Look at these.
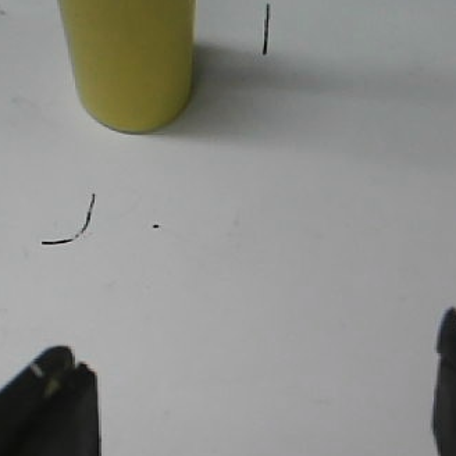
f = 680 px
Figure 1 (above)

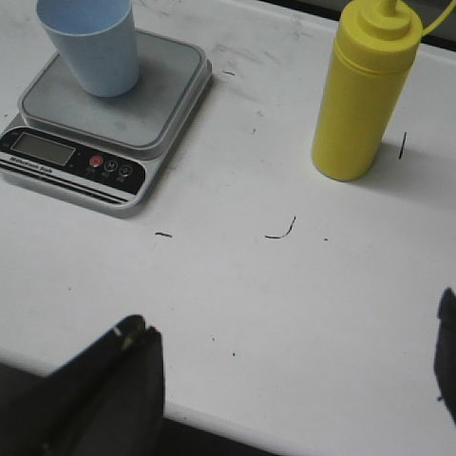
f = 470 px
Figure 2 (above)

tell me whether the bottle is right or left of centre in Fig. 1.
left
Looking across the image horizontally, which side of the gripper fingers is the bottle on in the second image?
right
